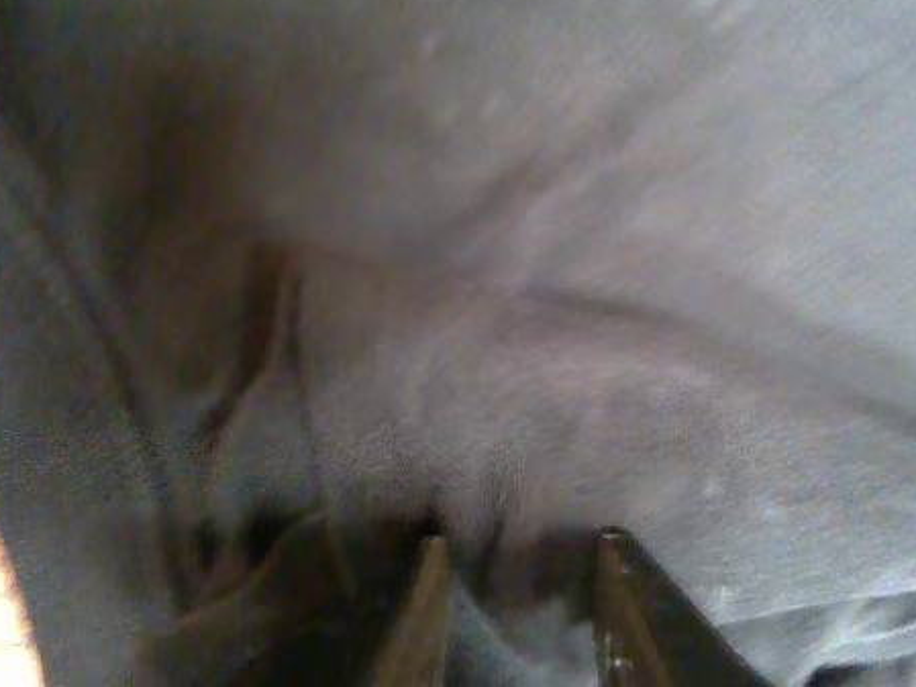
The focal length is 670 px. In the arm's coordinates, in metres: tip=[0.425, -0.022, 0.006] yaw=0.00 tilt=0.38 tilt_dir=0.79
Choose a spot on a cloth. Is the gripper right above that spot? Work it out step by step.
Cloth: at (529, 247)
Where the gripper would land: (499, 513)
Error right in the picture ≈ 0.005 m
Error up in the picture ≈ 0.043 m
Picture right, in the arm's axes = (cos(yaw), sin(yaw)) = (cos(0.00), sin(0.00)) = (1.000, 0.000)
Picture up, in the arm's axes = (-sin(yaw), cos(yaw)) = (0.000, 1.000)
Move = error right × picture right + error up × picture up = 0.005 × (1.000, 0.000) + 0.043 × (0.000, 1.000) = (0.005, 0.043) m
Goal = tip + move = (0.425, -0.022) + (0.005, 0.043) = (0.430, 0.021) m
Length of the move = √(0.005² + 0.043²) = 0.043 m
Lined up (within 0.02 m)? 0.043 ≥ 0.02, so no
